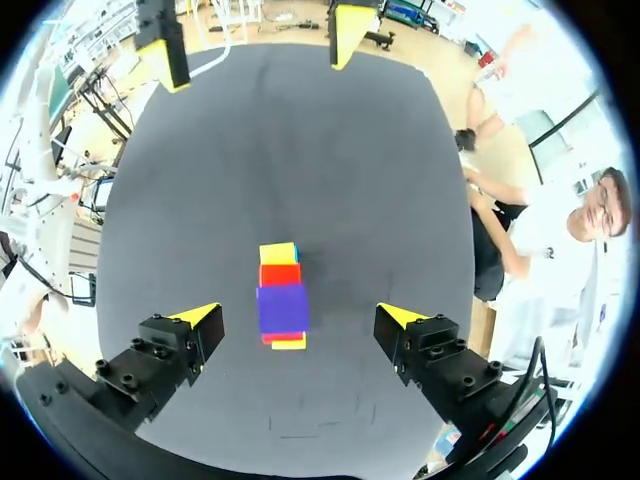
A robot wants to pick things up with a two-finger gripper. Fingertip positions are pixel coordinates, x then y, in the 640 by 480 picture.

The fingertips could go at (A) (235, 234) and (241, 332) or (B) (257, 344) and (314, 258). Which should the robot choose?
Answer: B

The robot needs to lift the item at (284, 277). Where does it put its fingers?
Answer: [[250, 303], [319, 300]]

